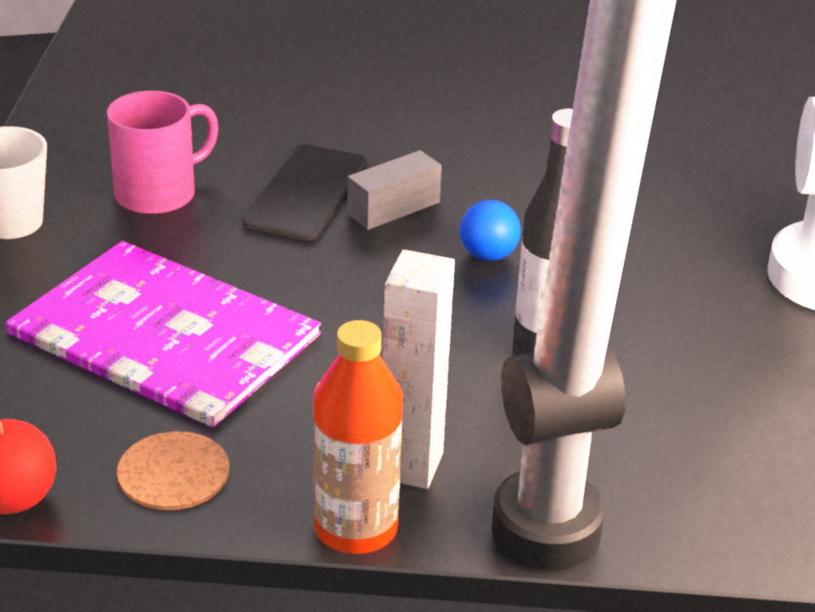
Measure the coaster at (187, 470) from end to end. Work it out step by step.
Actual size: about 8.6 cm
Opposite edges: (117, 470), (228, 470)
Size in pixels = 228 - 117 = 111 px
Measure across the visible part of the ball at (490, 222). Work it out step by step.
Actual size: about 5.6 cm
Opposite edges: (490, 200), (490, 260)
Size in pixels = 260 - 200 = 60 px
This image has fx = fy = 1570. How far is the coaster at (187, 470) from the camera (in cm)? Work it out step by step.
Distance from the camera = focal length * actual size / size in pixels = 1570 * 8.6 / 111 = 121.6 cm
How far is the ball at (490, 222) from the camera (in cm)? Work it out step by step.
Distance from the camera = focal length * actual size / size in pixels = 1570 * 5.6 / 60 = 146.5 cm
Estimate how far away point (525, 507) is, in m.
1.148
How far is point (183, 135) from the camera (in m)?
1.498
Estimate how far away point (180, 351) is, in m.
1.333
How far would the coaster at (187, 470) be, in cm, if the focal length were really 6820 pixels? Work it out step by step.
Distance from the camera = focal length * actual size / size in pixels = 6820 * 8.6 / 111 = 528.4 cm
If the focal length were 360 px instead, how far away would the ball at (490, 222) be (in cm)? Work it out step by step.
Distance from the camera = focal length * actual size / size in pixels = 360 * 5.6 / 60 = 33.6 cm
